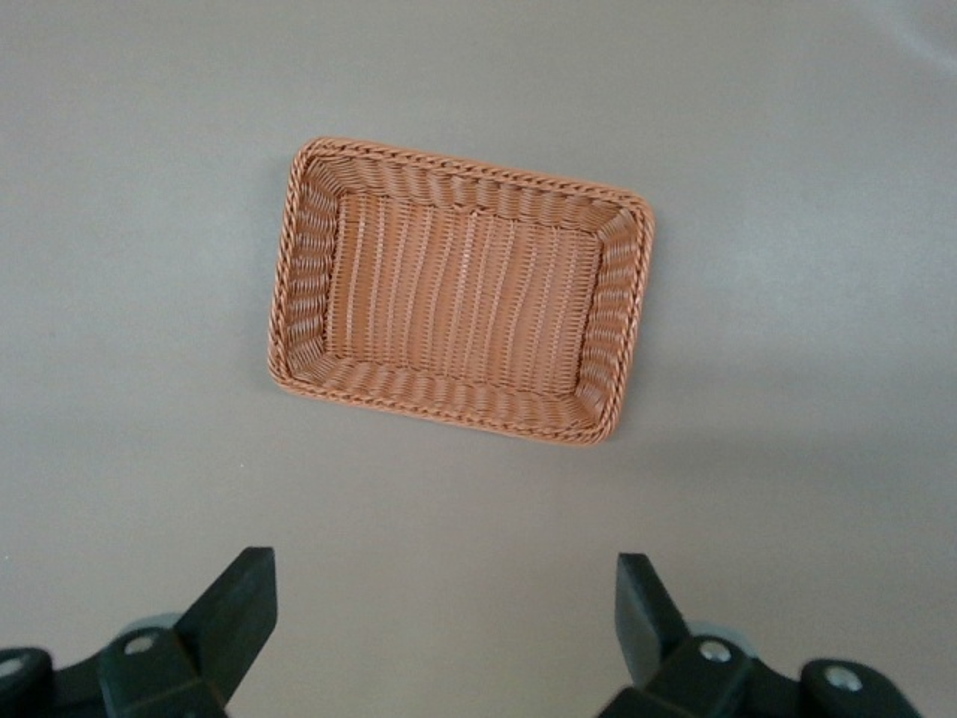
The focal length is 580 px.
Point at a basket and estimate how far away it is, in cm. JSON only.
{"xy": [453, 290], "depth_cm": 60.5}
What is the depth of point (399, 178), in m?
0.563
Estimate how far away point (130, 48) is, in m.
0.587
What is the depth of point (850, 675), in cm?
9.6
